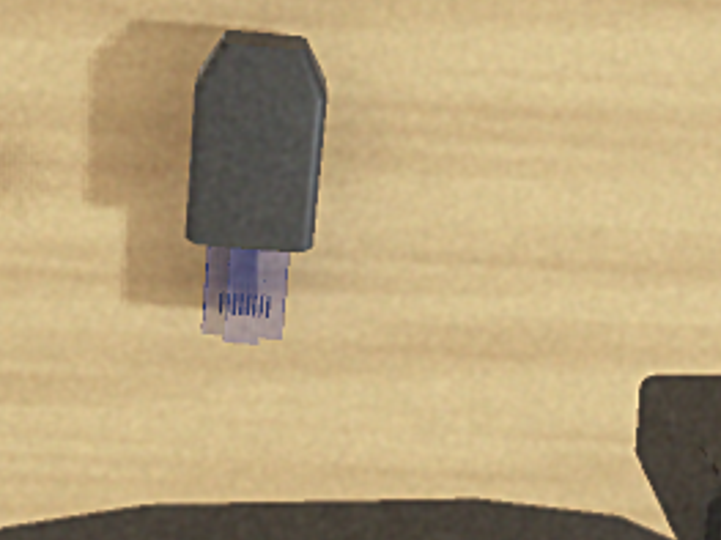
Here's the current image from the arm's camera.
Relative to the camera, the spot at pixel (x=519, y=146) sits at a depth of 193 millimetres.
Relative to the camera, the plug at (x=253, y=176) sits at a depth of 179 millimetres.
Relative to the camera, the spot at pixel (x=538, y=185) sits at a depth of 195 millimetres.
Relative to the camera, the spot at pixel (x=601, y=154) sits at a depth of 194 millimetres.
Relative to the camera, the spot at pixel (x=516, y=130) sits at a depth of 192 millimetres.
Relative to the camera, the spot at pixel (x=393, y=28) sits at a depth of 185 millimetres.
